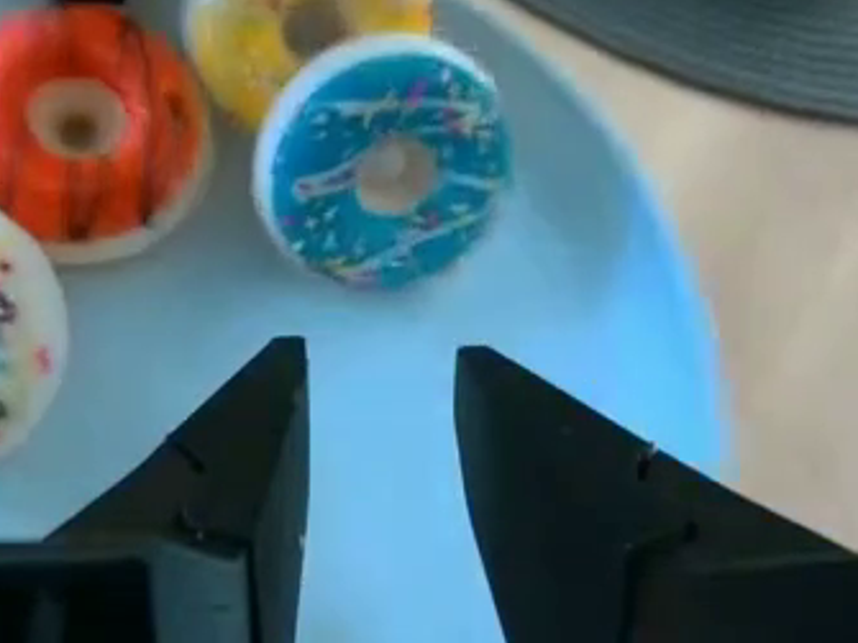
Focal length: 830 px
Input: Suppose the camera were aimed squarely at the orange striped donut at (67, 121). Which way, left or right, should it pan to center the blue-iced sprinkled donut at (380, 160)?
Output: right
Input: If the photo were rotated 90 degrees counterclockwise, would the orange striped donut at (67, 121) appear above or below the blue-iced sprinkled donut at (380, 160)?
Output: below
